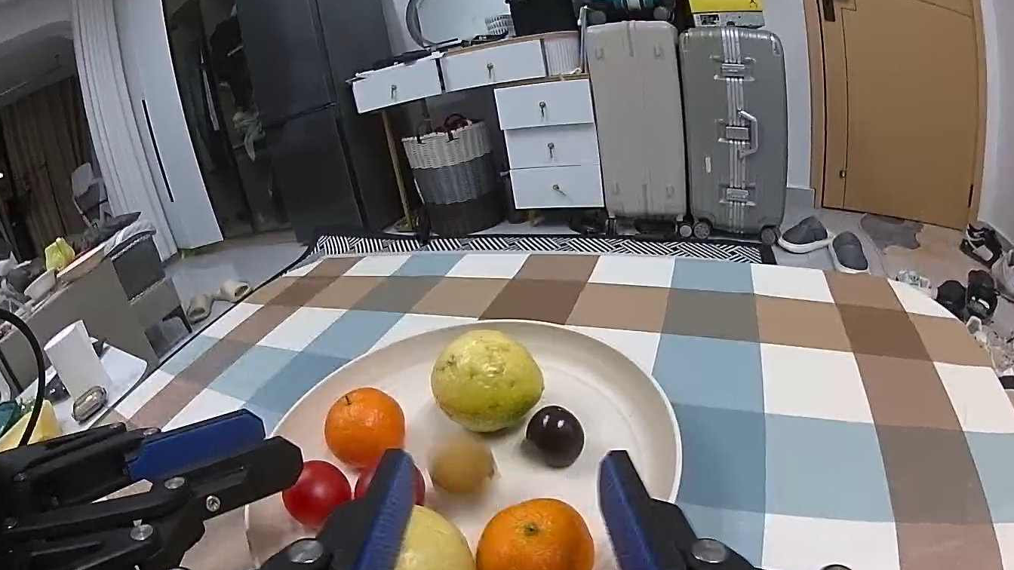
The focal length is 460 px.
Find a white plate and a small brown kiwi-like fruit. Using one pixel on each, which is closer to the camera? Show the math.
White plate: at (620, 406), depth ≈ 22.5 cm
Small brown kiwi-like fruit: at (461, 467), depth ≈ 19.0 cm
Depths: 19.0 < 22.5
Closer: small brown kiwi-like fruit
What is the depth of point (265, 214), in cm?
268.3
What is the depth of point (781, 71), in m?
1.148
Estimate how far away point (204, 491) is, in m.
0.115
